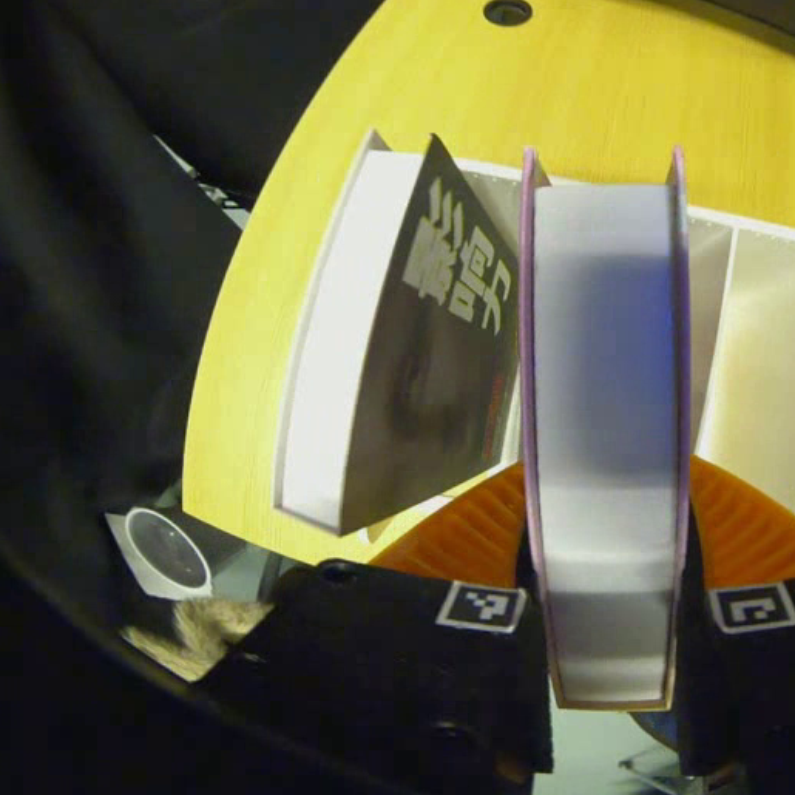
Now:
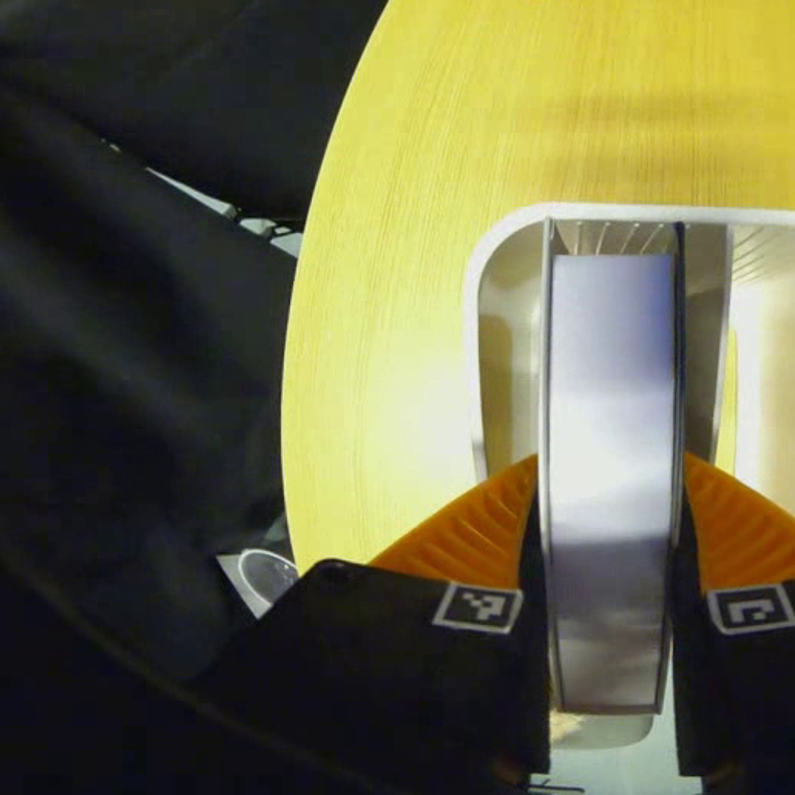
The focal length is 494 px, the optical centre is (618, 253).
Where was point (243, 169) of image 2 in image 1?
[213, 137]
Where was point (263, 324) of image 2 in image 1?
[196, 286]
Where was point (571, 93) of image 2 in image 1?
[507, 113]
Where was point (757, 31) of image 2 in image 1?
[677, 82]
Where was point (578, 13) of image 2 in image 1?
[530, 47]
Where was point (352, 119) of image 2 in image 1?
[323, 105]
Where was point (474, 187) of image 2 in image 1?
hidden
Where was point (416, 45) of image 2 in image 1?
[389, 53]
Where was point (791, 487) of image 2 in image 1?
hidden
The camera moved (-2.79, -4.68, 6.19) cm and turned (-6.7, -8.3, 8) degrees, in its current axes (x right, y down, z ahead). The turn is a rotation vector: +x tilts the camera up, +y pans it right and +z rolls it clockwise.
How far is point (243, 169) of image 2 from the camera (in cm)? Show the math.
In image 1: (213, 137)
Lens distortion: too large to triangulate
Depth ≈ 48.3 cm
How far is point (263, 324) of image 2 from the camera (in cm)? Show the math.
In image 1: (196, 286)
Lens distortion: too large to triangulate
Depth ≈ 57.1 cm
